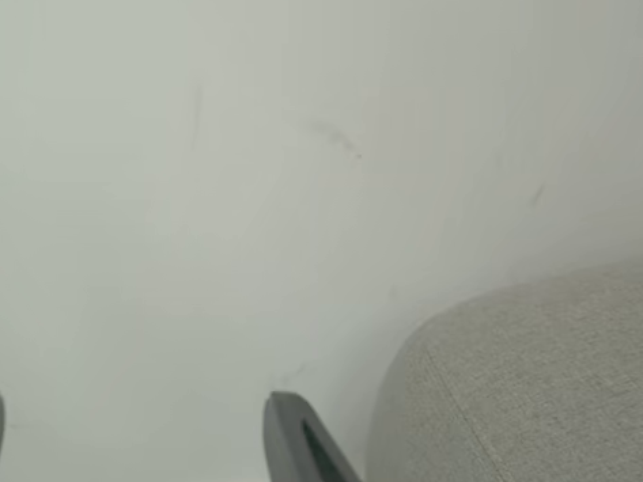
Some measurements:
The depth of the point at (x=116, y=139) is 54.8 centimetres.
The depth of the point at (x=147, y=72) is 53.6 centimetres.
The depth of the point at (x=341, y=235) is 61.0 centimetres.
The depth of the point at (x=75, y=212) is 56.1 centimetres.
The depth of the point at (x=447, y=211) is 61.8 centimetres.
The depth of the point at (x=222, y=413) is 65.8 centimetres.
